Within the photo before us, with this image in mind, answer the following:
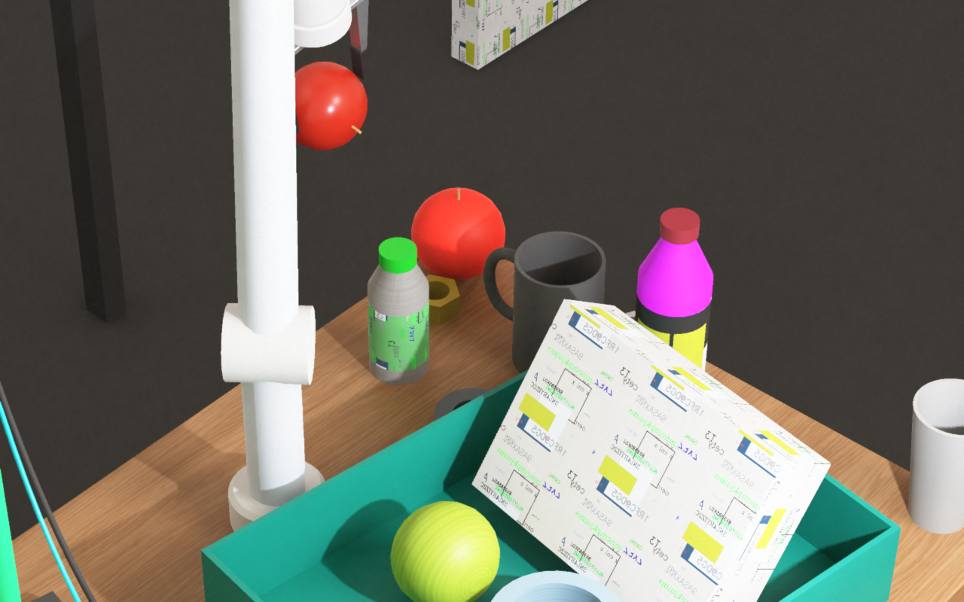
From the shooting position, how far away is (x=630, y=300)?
331.1 cm

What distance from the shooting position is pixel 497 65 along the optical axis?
3.753m

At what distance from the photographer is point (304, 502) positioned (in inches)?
68.63

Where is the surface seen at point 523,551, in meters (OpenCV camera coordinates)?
(0.031, 0.188, 1.803)

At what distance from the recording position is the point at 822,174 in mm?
3542

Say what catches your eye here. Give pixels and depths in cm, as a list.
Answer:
- bottle [398, 315]: 190.4 cm

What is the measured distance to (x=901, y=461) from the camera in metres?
3.067

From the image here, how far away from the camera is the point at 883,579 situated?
174.9 centimetres

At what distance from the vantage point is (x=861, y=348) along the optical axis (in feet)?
10.623

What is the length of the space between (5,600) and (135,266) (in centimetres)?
172.2

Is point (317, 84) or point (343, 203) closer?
point (317, 84)

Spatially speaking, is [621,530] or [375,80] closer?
[621,530]

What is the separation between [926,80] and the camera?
147.14 inches

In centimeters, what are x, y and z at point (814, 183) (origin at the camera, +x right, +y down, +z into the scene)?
(48.7, -17.3, 352.6)

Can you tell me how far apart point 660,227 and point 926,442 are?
0.843 ft

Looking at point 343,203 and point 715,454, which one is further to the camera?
point 343,203

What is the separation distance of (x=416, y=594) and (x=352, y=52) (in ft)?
1.904

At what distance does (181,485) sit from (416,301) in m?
0.234
